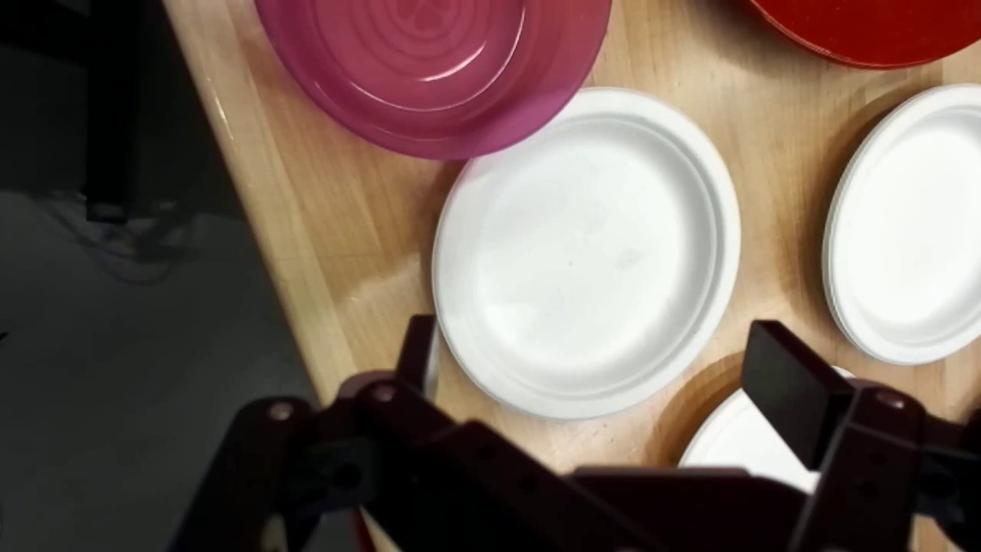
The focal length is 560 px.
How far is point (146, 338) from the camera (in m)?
1.135
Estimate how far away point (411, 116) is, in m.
0.222
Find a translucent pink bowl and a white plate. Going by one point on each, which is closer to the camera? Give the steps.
Translucent pink bowl: at (429, 85), depth ≈ 22.6 cm
White plate: at (575, 261), depth ≈ 26.4 cm
Comparison: 22.6 < 26.4
Closer to the camera: translucent pink bowl
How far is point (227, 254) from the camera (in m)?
1.137
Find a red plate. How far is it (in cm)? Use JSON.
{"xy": [889, 27], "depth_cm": 26.5}
